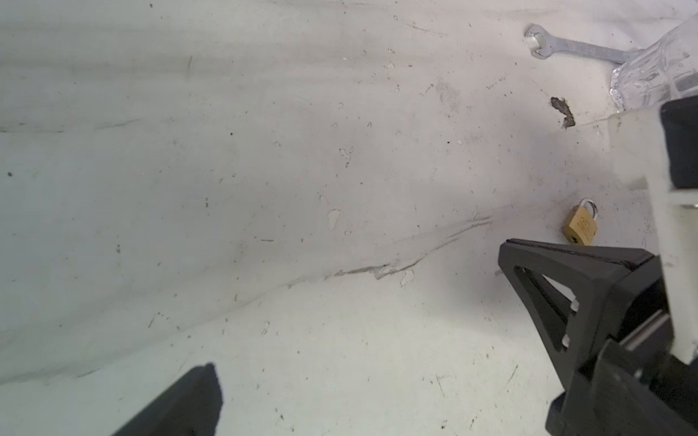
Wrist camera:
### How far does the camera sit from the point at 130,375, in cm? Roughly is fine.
19cm from the camera.

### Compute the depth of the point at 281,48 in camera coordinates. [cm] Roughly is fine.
Roughly 23cm from the viewpoint.

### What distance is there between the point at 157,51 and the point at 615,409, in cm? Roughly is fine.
They're about 23cm apart.

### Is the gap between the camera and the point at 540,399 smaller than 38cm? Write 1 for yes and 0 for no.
1

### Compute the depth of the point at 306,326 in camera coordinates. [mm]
Somewhere near 210mm.

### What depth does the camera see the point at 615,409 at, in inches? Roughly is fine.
Looks like 3in.

